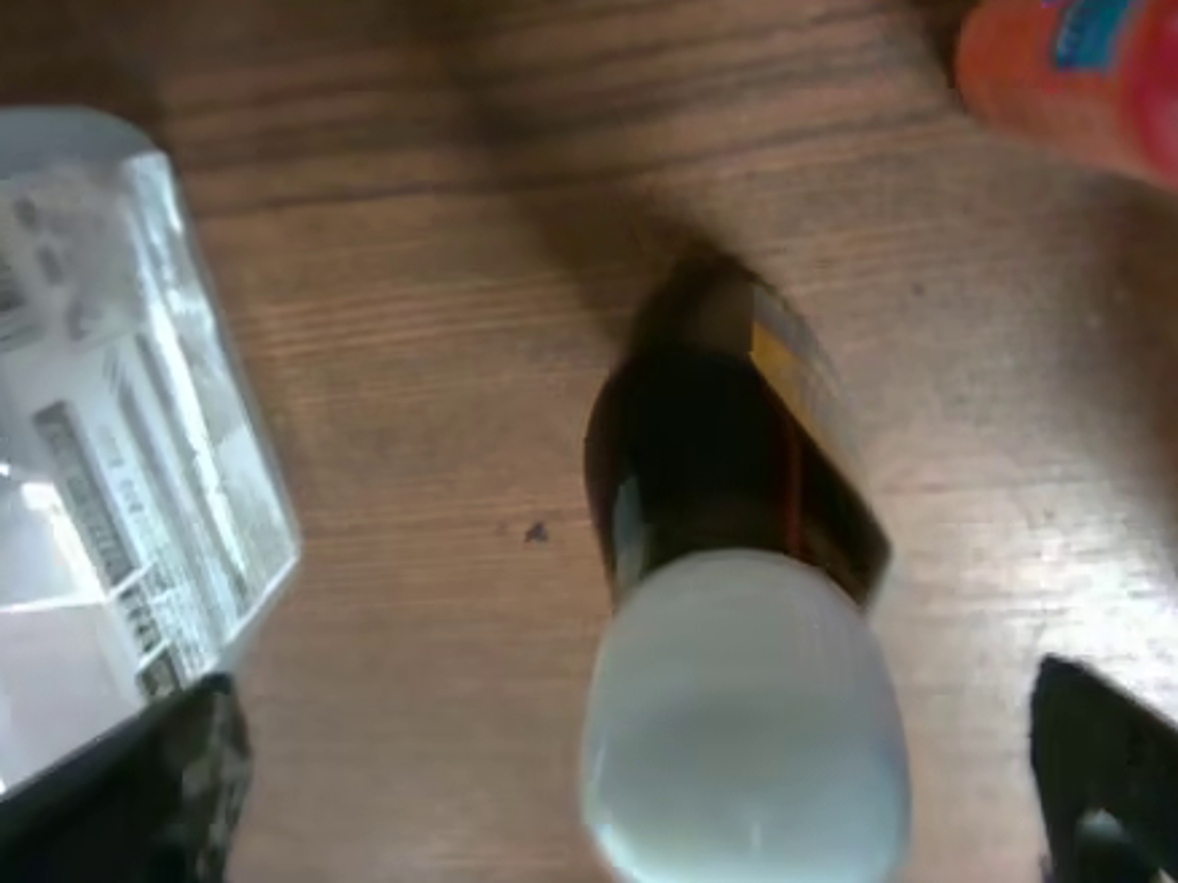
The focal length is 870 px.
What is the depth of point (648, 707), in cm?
7.5
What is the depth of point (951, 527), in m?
0.183
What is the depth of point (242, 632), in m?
0.167
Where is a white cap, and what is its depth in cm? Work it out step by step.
Pixel: (747, 771)
Edges: (589, 719), (897, 719)
Apparent size = 897 − 589 = 308 px
Real size ≈ 2.7 cm
Distance from the camera = focal length × real size ÷ apparent size = 870 × 2.7 ÷ 308 = 7.6 cm
